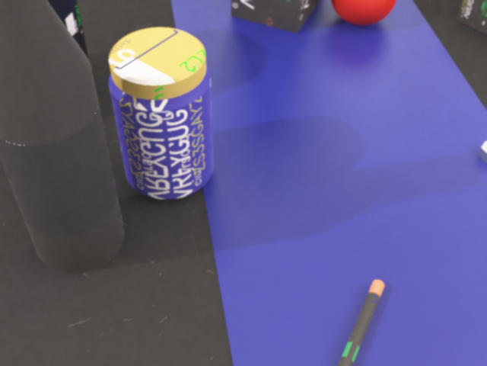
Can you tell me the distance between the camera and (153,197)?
0.440 m

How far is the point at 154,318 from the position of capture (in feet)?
1.252

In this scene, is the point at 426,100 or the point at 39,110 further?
the point at 426,100

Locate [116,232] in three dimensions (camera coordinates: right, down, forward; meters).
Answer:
(-0.083, 0.033, 0.406)

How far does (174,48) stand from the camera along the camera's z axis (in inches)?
15.41

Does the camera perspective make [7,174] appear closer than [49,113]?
No

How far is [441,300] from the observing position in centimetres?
39.3

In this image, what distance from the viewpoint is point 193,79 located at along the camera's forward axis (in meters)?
0.380

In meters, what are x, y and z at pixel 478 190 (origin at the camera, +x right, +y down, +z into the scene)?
(0.175, 0.005, 0.458)

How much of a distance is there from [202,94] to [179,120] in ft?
0.072

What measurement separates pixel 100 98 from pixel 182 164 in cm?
14.6

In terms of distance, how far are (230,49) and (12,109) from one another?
304 mm

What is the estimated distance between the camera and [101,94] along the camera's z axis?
1.737 ft

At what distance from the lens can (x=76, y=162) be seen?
33.8cm

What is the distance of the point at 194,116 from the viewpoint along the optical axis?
0.396 m

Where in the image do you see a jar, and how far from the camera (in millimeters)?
(163, 111), 381 millimeters

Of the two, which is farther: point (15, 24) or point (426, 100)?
point (426, 100)

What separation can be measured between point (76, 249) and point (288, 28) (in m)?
0.319
